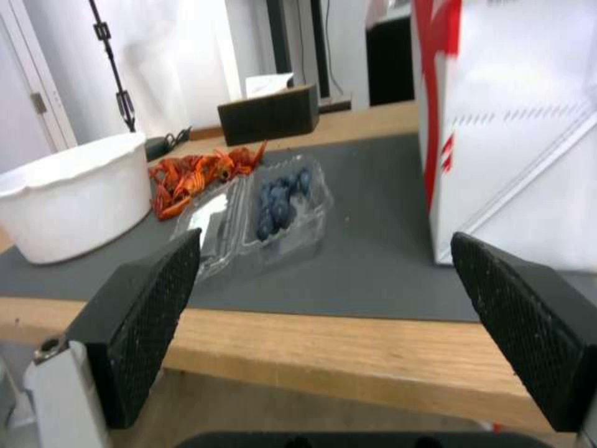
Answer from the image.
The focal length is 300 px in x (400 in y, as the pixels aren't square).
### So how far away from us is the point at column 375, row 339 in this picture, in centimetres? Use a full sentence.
The z-distance from the camera to the point at column 375, row 339 is 23 centimetres.

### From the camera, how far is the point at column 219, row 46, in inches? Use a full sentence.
In this image, the depth of the point at column 219, row 46 is roughly 32 inches.

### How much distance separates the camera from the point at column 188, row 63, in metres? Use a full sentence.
Seen from the camera, the point at column 188, row 63 lies at a depth of 0.86 metres.

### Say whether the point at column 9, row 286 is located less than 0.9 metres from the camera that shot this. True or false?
True

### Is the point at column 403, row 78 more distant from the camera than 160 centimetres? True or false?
True

